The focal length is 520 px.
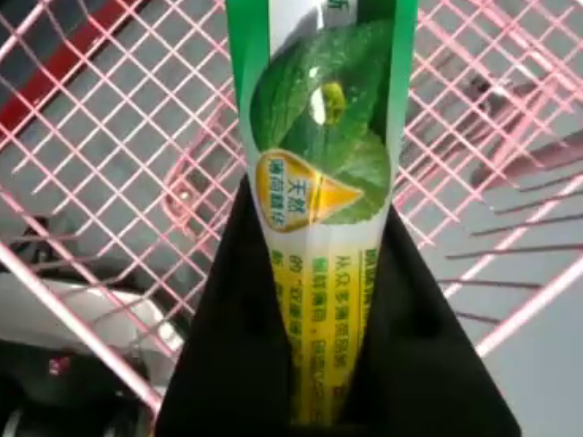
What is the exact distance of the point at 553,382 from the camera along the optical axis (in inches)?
38.79

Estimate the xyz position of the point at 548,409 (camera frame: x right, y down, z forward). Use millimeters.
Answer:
(459, 344, 988)

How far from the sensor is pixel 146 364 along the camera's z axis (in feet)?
2.430

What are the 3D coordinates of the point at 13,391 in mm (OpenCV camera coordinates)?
(-422, 262, 770)

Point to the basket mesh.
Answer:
(11, 119)

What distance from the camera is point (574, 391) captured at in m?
0.989

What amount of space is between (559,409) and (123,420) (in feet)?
2.514

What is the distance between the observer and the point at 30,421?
765 mm

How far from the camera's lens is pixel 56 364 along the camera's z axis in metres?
0.726

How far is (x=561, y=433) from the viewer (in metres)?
0.992

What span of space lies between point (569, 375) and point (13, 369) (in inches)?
36.88

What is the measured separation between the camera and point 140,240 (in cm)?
96.0

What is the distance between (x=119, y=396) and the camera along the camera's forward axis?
2.495 ft

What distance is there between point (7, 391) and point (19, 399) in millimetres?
22
